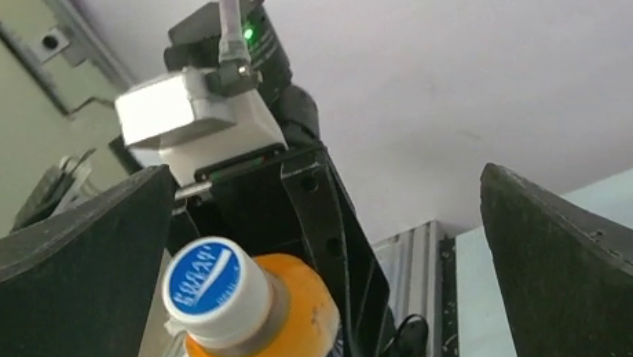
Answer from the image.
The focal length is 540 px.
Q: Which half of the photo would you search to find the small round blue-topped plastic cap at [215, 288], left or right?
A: Left.
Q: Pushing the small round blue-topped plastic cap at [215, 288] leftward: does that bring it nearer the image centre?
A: No.
